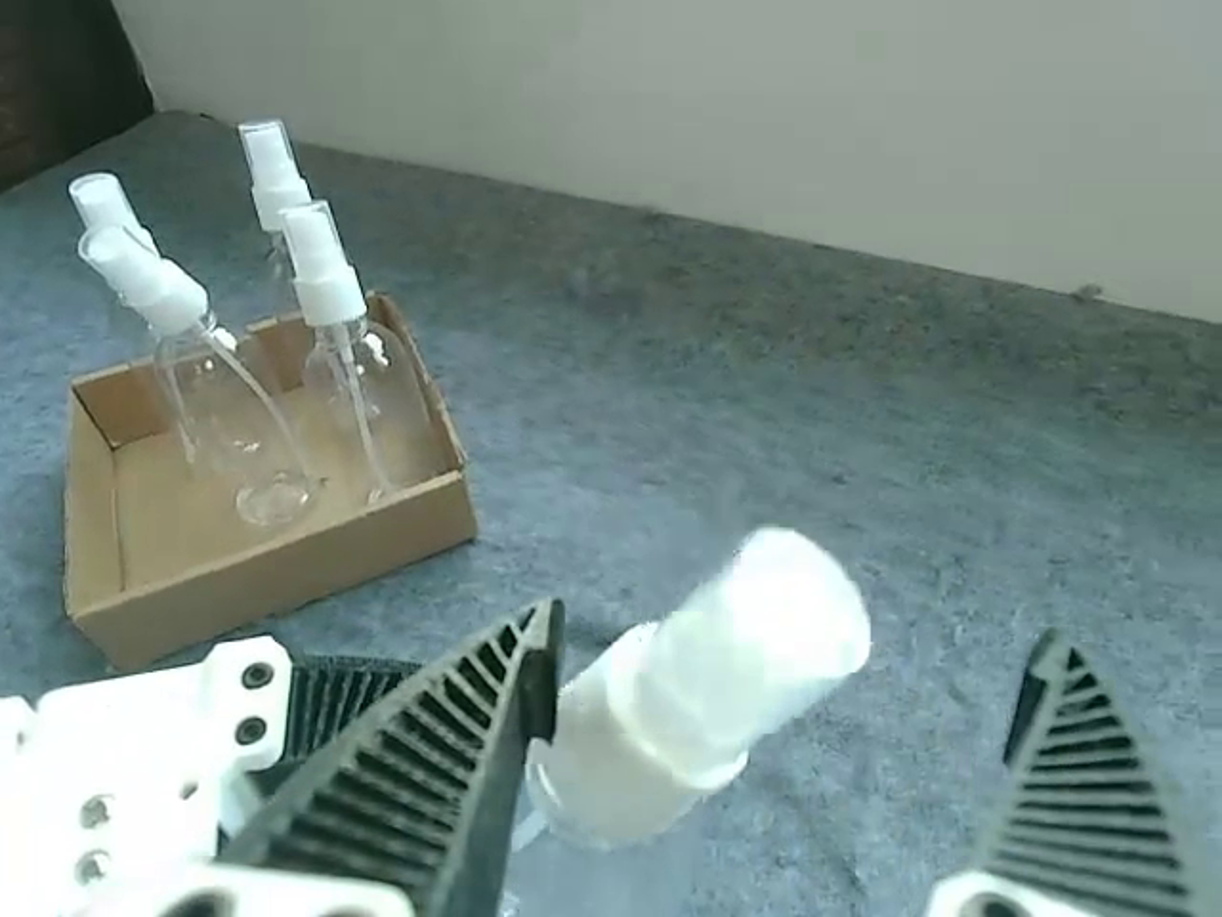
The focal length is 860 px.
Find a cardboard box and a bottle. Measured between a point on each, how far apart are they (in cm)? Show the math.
Cardboard box: pixel (138, 520), depth ≈ 39.9 cm
Bottle: pixel (214, 381), depth ≈ 34.8 cm
Gap across the image ≈ 8.5 cm
Depth gap = 39.9 − 34.8 = 5.1 cm
Total distance = √(gap across the image² + depth gap²) = √(8.5² + 5.1²) = 9.9 cm
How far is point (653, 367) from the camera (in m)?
0.457
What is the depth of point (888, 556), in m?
0.363
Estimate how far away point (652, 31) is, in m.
0.487
